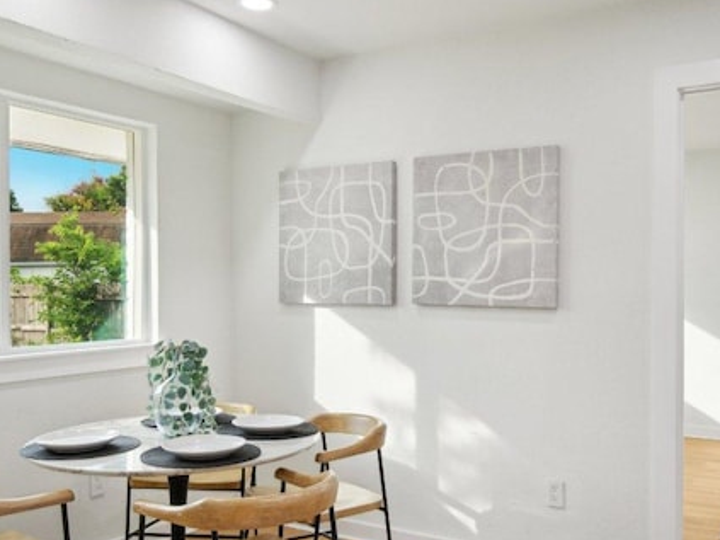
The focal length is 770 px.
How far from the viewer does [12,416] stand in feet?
10.4

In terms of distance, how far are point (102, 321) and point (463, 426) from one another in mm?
1797

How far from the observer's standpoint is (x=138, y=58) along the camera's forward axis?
2.90 metres

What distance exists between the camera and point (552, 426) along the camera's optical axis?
3283 millimetres

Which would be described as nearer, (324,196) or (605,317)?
(605,317)

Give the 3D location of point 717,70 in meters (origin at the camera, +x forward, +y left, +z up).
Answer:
(2.92, -1.36, 0.76)

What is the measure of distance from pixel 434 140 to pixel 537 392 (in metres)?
1.25

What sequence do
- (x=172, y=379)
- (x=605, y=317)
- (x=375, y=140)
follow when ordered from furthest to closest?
(x=375, y=140) > (x=605, y=317) > (x=172, y=379)

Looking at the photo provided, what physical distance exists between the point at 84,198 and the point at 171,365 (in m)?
1.37

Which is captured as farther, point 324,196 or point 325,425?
point 324,196

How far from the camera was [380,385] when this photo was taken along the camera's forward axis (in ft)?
12.3

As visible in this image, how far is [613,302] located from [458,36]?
1389 millimetres

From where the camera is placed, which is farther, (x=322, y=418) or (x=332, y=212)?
(x=332, y=212)

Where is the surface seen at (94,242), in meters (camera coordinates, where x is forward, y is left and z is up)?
(3.72, 1.27, 0.13)

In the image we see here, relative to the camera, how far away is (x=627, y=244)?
3115 mm

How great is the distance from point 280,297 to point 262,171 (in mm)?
698

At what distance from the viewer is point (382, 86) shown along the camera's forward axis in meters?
3.77

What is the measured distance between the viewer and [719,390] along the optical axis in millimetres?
6277

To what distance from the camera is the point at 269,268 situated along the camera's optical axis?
419cm

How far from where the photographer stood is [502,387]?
3408mm

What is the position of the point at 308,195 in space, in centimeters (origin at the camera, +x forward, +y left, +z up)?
(399, 26, 38)

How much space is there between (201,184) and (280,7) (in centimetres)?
127

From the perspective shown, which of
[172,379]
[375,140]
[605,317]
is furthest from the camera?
[375,140]
